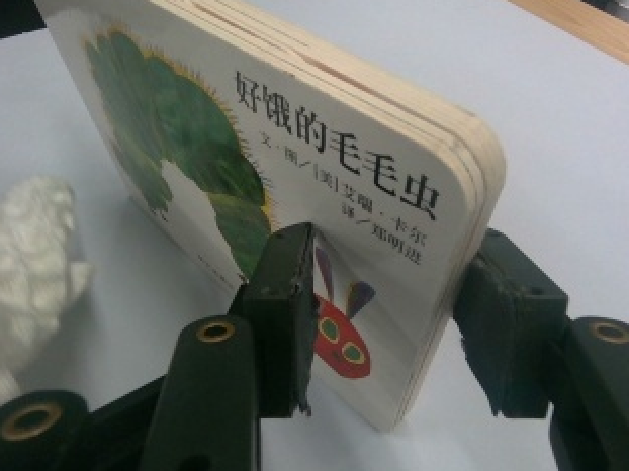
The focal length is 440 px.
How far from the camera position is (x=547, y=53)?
31.0 centimetres

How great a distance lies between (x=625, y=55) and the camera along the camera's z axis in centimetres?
33.8

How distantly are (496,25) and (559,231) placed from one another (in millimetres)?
215

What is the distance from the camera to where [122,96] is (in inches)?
6.07

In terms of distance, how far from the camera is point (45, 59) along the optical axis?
1.114ft

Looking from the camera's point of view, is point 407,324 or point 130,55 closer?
point 407,324

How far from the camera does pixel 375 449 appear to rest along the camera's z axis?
0.155 metres

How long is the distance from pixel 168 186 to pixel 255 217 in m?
0.072

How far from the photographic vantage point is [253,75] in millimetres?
80

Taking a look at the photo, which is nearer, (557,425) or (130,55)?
(557,425)

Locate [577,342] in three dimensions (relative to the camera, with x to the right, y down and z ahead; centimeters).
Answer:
(4.0, 1.6, 6.4)

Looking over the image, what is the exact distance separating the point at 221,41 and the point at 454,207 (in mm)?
51

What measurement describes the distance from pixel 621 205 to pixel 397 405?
0.175 m

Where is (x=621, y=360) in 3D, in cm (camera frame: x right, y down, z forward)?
(4.3, 1.8, 5.9)

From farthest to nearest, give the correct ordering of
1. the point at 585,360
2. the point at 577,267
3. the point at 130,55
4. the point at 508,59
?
the point at 508,59
the point at 577,267
the point at 130,55
the point at 585,360

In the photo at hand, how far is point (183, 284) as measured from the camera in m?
0.205

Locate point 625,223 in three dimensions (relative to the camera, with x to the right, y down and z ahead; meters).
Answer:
(0.156, -0.006, 0.209)

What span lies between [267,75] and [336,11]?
0.334 meters

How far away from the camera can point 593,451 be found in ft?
0.199

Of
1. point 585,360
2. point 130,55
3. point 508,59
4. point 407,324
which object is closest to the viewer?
point 585,360

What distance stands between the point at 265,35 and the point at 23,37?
0.381 metres

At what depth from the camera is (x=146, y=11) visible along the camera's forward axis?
0.092m
